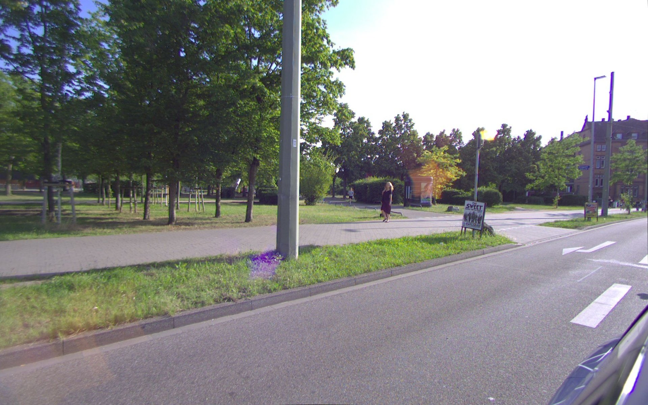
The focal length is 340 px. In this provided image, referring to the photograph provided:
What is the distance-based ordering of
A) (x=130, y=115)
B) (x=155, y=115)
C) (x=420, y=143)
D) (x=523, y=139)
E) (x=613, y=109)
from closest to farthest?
(x=155, y=115) < (x=130, y=115) < (x=613, y=109) < (x=420, y=143) < (x=523, y=139)

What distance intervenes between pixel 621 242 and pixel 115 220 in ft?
57.3

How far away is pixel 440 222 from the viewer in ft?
49.0

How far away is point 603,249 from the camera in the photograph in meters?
9.58

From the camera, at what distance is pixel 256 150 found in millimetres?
12771

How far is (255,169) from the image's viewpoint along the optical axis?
42.9 feet

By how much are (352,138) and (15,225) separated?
138 ft

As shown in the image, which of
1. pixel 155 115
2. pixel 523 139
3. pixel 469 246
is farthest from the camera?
pixel 523 139

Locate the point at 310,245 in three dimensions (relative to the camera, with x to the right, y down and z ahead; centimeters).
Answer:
(-23, 107, 801)

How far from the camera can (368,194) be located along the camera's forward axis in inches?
1405

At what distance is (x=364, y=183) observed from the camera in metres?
37.4

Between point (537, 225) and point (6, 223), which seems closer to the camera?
point (6, 223)

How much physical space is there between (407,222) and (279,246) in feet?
29.0

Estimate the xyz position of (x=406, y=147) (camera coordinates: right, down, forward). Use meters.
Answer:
(13.40, -7.50, 51.55)

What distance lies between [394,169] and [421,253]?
4336cm

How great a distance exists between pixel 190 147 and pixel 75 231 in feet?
13.3

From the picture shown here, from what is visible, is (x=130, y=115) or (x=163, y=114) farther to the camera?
(x=130, y=115)

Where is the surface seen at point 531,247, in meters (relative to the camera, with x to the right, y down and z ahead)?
(6.27, 1.40, 9.93)

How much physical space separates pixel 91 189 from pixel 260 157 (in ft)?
126

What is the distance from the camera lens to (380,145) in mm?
59617

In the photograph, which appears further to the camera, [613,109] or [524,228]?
[613,109]

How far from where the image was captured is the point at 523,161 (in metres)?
55.4

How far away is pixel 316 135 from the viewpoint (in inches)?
593
